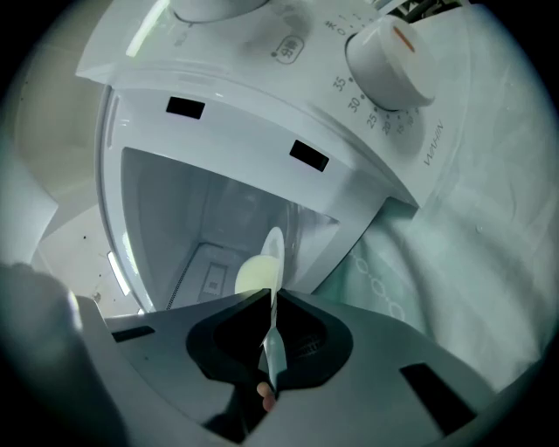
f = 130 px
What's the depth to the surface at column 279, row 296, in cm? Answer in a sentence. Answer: It's 9.3 cm away.
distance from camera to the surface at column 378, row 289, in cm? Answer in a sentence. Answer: The depth is 10.5 cm.
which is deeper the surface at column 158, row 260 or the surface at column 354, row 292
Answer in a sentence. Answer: The surface at column 158, row 260, it's more distant.
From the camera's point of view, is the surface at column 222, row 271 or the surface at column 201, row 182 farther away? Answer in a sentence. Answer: The surface at column 222, row 271 is the more distant one.
